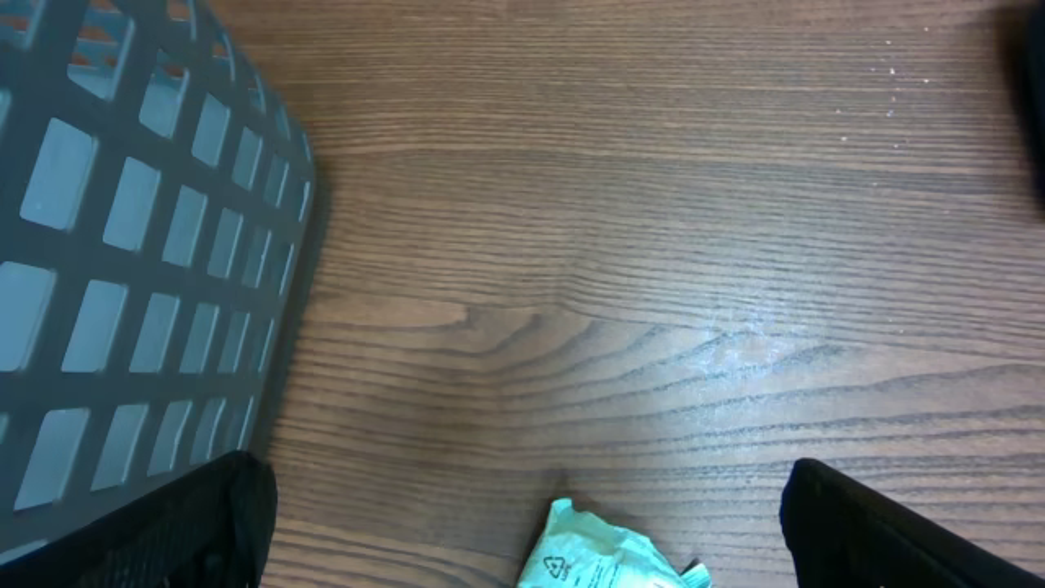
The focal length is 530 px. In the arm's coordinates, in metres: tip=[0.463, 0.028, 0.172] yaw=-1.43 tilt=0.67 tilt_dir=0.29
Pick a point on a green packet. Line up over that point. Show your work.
Green packet: at (590, 554)
Spot straight below the gripper: (562, 432)
Offset right in the image: about 0.013 m
Offset up in the image: about -0.051 m
Image right, in the arm's axes = (cos(yaw), sin(yaw)) = (cos(-1.43), sin(-1.43)) = (0.140, -0.990)
Image up, in the arm's axes = (-sin(yaw), cos(yaw)) = (0.990, 0.140)
Move = offset right * image right + offset up * image up = 0.013 * (0.140, -0.990) + (-0.051) * (0.990, 0.140) = (-0.049, -0.020) m
Goal = tip + move = (0.463, 0.028) + (-0.049, -0.020) = (0.414, 0.008) m
Length of the move = sqrt((-0.049)^2 + (-0.020)^2) = 0.053 m
Already lined up (within 0.02 m)? 0.053 >= 0.02, so no
